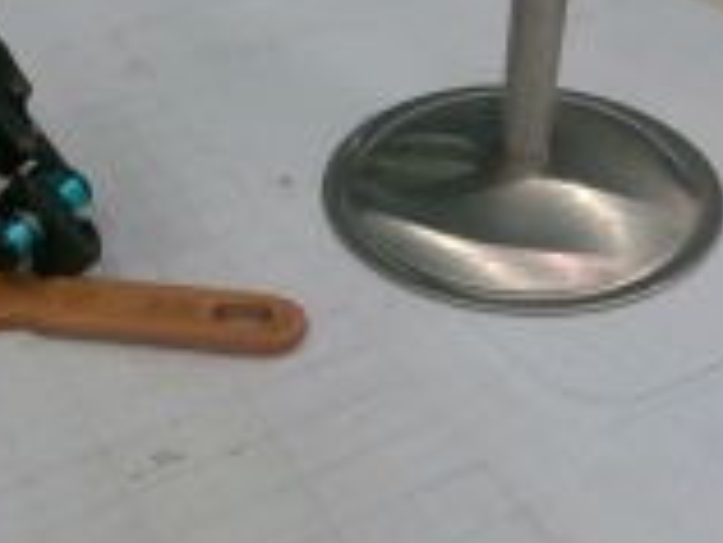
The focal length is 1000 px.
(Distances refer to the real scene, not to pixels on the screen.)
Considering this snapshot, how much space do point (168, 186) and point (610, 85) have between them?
0.199 metres

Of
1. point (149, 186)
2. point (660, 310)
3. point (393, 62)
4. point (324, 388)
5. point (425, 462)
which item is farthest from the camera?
point (393, 62)

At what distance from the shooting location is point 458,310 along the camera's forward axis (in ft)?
1.113

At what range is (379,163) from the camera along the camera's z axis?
0.400m

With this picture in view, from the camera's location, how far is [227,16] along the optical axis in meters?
0.522

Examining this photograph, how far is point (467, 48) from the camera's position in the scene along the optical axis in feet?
1.592

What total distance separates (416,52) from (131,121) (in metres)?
0.140

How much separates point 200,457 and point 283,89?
0.219 m

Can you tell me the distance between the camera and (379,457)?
0.290 metres

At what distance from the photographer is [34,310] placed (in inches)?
12.99

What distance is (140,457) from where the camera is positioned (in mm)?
289

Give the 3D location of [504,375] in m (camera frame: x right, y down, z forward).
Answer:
(0.043, 0.032, 0.316)

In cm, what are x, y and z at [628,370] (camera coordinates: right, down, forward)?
(8.1, 3.1, 31.7)

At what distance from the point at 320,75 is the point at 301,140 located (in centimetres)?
5.6

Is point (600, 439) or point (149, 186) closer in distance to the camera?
point (600, 439)

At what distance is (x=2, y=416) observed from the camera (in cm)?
30.3

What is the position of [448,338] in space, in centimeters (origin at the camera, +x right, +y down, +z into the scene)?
(2.7, 2.2, 32.8)

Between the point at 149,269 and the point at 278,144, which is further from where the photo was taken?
the point at 278,144

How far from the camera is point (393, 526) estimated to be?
10.68 inches

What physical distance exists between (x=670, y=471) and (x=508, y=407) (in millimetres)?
48

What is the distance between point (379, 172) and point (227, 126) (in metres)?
0.081

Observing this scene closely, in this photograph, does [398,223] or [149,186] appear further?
[149,186]

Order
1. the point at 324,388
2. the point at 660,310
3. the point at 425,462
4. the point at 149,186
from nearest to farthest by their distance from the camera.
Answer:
1. the point at 425,462
2. the point at 324,388
3. the point at 660,310
4. the point at 149,186
